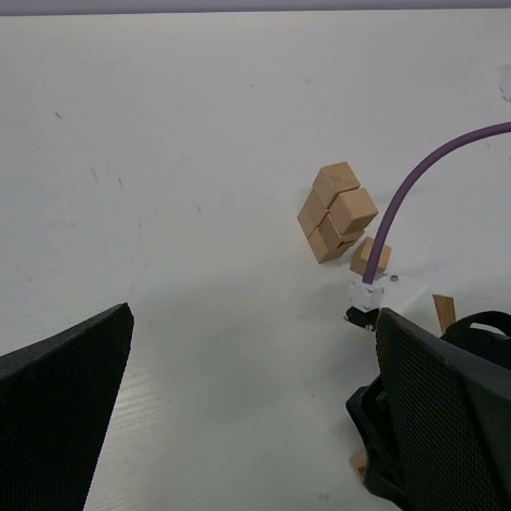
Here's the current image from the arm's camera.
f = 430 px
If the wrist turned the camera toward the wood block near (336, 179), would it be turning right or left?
Right
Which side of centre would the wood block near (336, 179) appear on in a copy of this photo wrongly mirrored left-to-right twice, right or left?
Right
